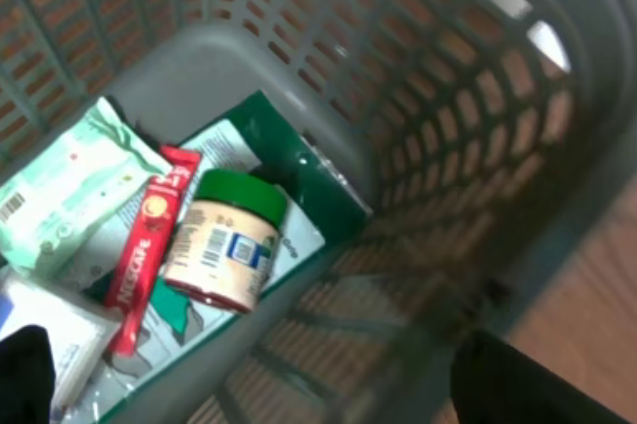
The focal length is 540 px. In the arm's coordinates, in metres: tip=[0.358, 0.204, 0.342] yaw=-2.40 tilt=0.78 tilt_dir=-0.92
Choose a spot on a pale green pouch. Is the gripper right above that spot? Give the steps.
Pale green pouch: pixel (45, 210)
Going straight down, the gripper lands at: (205, 349)
Error right in the picture ≈ -0.122 m
Error up in the picture ≈ 0.095 m
Picture right, in the arm's axes = (cos(yaw), sin(yaw)) = (cos(-2.40), sin(-2.40)) = (-0.737, -0.675)
Picture up, in the arm's axes = (-sin(yaw), cos(yaw)) = (0.675, -0.737)
Move = error right × picture right + error up × picture up = -0.122 × (-0.737, -0.675) + 0.095 × (0.675, -0.737) = (0.154, 0.012) m
Goal = tip + move = (0.358, 0.204) + (0.154, 0.012) = (0.512, 0.216) m
Length of the move = √(0.154² + 0.012²) = 0.154 m
Lined up (within 0.02 m)? 0.154 ≥ 0.02, so no
